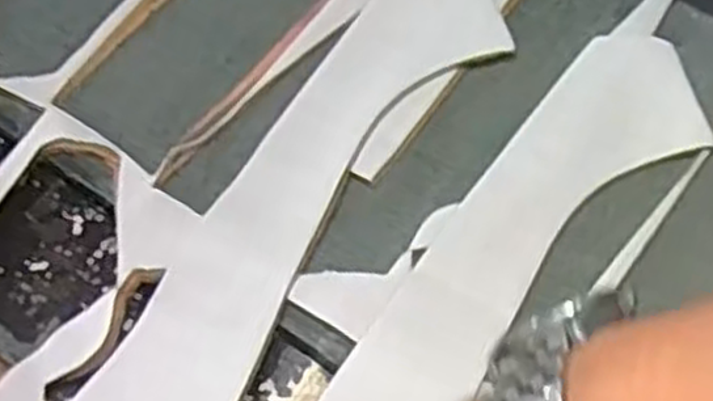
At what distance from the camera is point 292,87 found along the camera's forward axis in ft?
2.12

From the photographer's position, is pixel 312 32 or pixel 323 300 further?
pixel 312 32

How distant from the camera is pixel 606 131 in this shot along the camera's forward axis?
23.97 inches

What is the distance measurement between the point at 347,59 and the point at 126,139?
0.503 feet

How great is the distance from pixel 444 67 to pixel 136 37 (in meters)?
0.22

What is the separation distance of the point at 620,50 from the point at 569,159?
0.304 feet

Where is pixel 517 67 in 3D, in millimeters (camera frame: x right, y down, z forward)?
(107, -89, 642)

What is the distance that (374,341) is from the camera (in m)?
0.55

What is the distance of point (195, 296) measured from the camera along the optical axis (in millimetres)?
577

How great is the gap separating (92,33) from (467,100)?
267 mm

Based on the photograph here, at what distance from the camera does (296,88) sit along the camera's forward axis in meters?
0.65

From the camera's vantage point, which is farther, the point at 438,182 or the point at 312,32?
the point at 312,32

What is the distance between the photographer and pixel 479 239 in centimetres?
58.0

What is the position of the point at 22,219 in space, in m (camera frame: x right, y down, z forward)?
(-0.216, 0.013, 0.651)

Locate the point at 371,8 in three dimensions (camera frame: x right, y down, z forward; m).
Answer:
(0.011, -0.132, 0.675)

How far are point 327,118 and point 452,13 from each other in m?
0.12

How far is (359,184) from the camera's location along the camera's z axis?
2.008 feet

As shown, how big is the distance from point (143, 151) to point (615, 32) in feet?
1.06

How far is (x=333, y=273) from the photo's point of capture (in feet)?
1.91

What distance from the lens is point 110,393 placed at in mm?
550

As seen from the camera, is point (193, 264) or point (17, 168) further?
point (17, 168)
